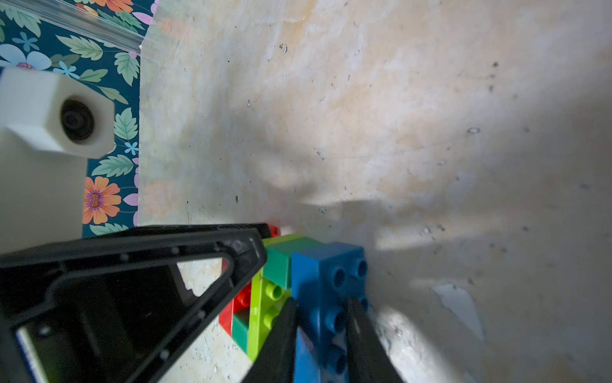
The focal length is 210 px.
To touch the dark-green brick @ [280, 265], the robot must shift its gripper 1.8 cm left, 1.0 cm up and 1.4 cm forward.
